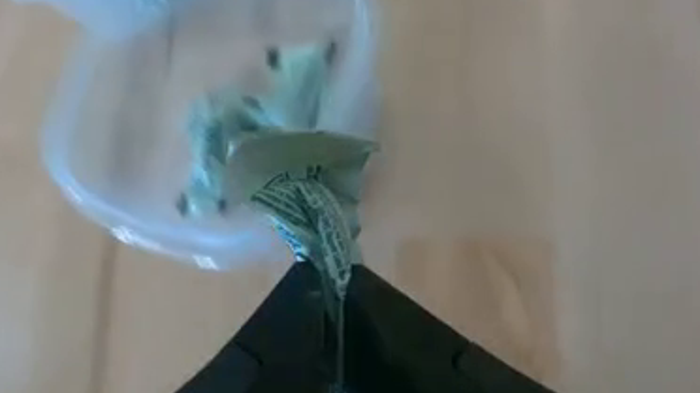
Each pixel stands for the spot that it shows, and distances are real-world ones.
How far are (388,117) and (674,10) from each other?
87 millimetres

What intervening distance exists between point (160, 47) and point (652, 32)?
16.7 cm

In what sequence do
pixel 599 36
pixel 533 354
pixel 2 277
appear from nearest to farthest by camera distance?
pixel 533 354 → pixel 599 36 → pixel 2 277

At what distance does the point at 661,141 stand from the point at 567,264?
0.140ft

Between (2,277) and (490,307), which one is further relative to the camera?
(2,277)

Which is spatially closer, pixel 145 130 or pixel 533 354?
pixel 533 354

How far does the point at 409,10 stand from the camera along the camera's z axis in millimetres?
209

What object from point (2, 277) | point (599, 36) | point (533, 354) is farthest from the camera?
point (2, 277)

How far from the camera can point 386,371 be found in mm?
74

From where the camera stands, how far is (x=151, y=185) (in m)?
0.212

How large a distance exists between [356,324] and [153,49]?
17.9cm

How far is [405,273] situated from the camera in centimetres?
18.2

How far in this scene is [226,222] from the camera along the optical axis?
19.5cm

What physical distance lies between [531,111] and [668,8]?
4.9cm

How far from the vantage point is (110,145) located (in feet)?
0.726

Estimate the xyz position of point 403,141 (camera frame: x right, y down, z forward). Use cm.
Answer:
(1.6, -1.7, 19.5)

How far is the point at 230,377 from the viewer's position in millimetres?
65

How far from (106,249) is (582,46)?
0.556 ft

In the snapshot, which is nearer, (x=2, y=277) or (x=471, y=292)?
(x=471, y=292)

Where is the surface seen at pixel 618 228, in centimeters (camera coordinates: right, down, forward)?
(7.1, 0.9, 17.3)

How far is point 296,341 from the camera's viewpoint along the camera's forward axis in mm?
75

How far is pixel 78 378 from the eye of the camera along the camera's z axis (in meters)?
0.196

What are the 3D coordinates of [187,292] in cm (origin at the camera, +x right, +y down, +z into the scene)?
(-5.4, 3.2, 19.7)
